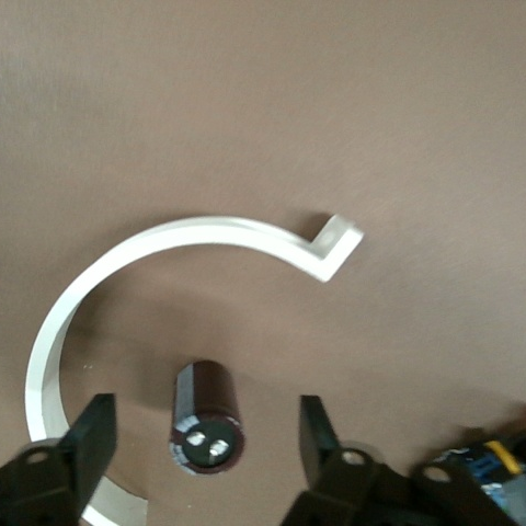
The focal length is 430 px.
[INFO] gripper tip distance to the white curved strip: 8 cm
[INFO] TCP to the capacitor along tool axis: 1 cm
